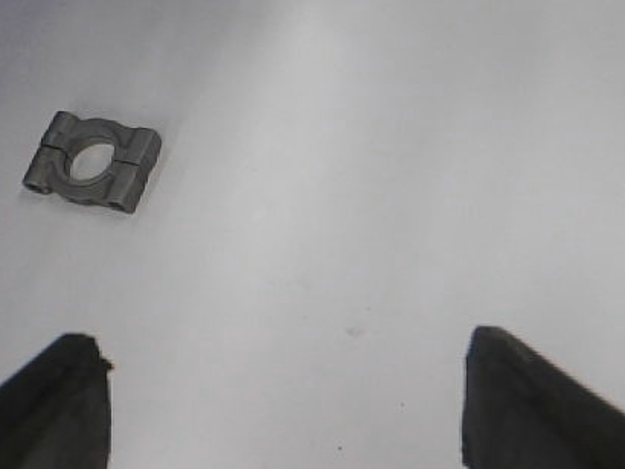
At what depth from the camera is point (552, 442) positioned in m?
0.089

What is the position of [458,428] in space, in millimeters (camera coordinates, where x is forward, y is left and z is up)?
(267, -50, -67)

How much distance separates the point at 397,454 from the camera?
0.266 metres

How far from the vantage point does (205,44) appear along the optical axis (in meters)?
0.354

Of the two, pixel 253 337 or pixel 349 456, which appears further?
pixel 253 337

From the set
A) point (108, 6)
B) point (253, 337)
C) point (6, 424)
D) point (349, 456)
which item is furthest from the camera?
point (108, 6)

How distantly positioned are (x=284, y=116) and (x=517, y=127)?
9.9 centimetres

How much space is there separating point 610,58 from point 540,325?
12.3 cm

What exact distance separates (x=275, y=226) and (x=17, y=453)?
22.9cm

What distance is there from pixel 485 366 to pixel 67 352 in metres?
0.059

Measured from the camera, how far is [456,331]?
281mm

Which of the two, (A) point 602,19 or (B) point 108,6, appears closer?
(A) point 602,19

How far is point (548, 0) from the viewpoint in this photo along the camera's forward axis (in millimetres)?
337

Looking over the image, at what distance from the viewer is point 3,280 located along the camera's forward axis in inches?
12.44

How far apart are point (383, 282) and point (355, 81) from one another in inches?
3.80

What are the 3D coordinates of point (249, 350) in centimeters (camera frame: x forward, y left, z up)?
(28.9, 2.4, -4.5)

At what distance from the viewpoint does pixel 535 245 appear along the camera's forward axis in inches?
11.45

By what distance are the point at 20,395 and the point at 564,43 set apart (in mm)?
293

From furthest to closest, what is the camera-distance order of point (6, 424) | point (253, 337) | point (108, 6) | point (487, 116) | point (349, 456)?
point (108, 6)
point (487, 116)
point (253, 337)
point (349, 456)
point (6, 424)

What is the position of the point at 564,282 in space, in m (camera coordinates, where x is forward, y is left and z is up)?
(0.283, -0.093, -0.018)

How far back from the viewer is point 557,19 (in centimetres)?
33.2

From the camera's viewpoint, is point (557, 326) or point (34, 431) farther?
point (557, 326)

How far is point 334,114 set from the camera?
32.8 cm
